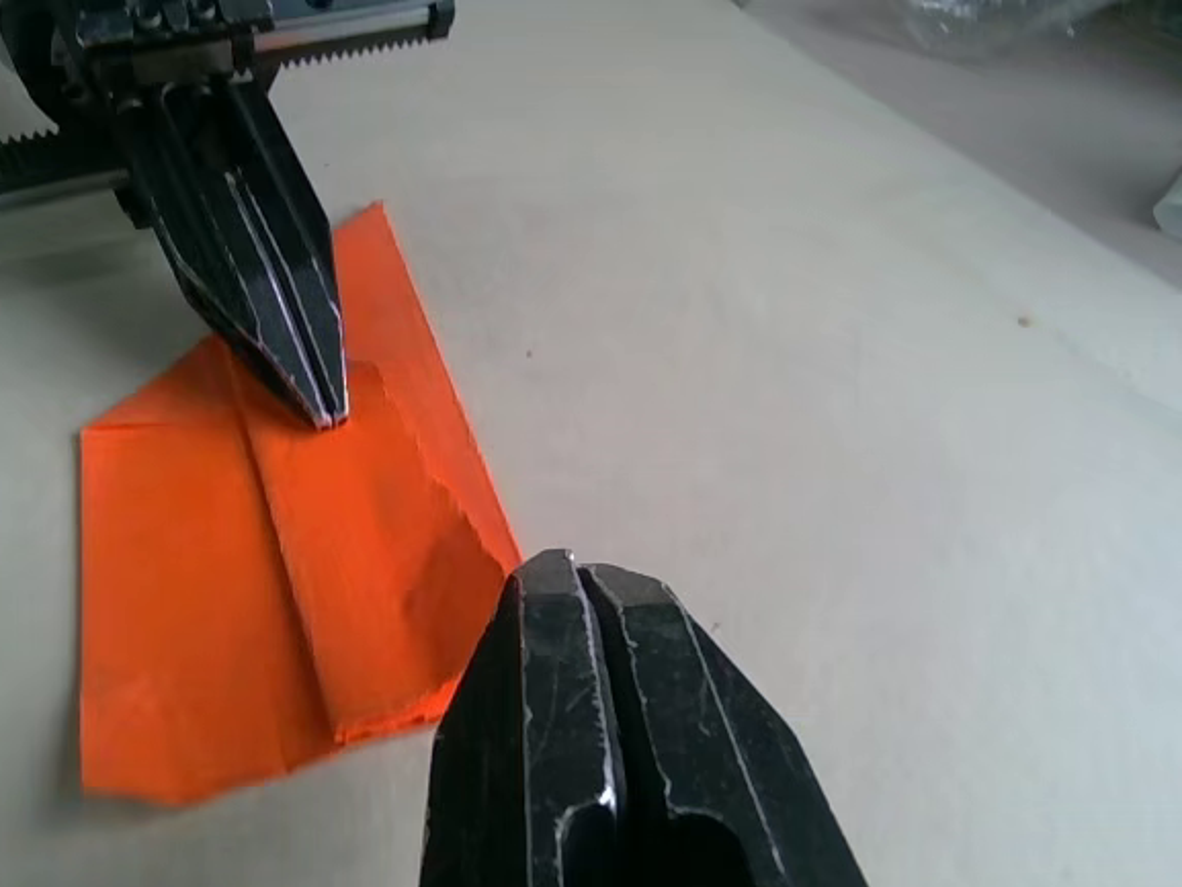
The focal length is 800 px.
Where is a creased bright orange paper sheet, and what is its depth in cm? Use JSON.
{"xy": [291, 584], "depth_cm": 13.6}
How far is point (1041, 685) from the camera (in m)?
0.135
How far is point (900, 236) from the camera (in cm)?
22.1
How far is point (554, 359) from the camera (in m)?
0.178
